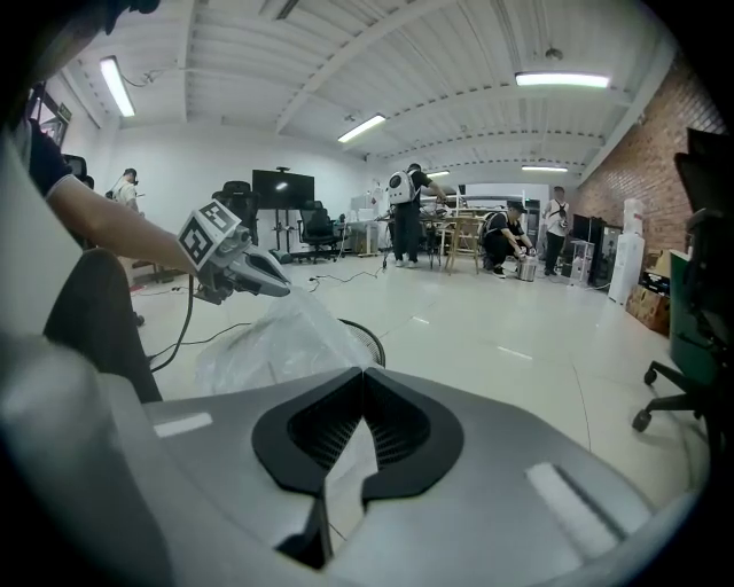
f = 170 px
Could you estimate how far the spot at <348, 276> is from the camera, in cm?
188
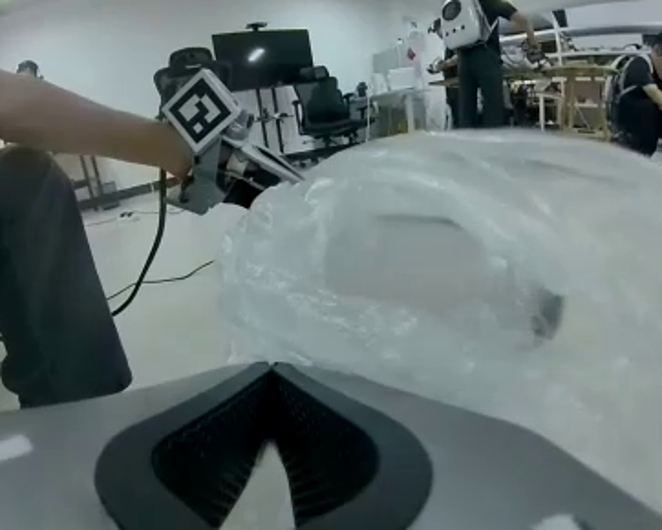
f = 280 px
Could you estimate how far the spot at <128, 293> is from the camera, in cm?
71
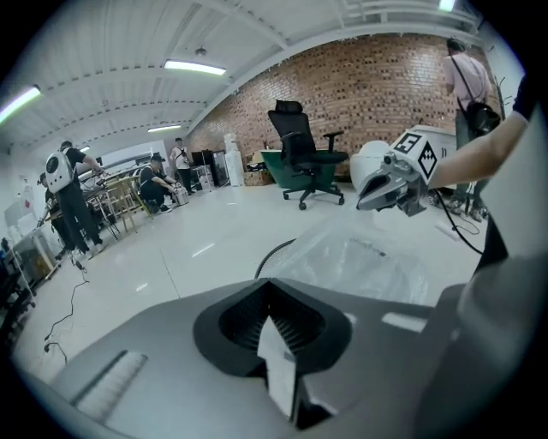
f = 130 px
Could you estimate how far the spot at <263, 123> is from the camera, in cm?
239
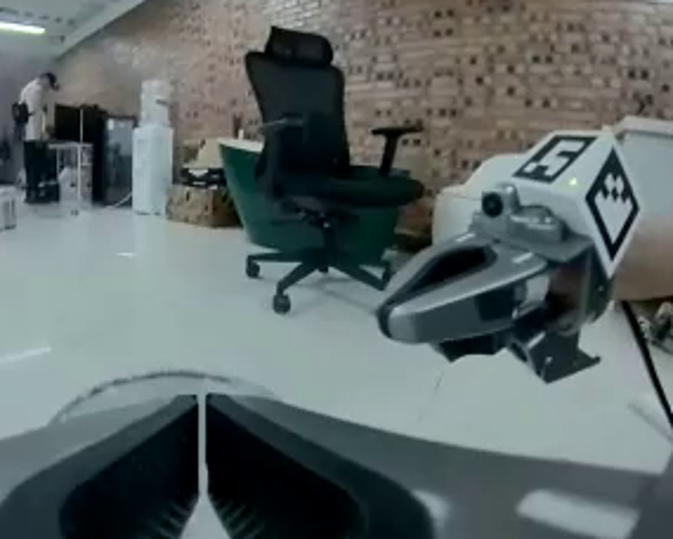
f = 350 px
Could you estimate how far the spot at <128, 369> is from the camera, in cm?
73
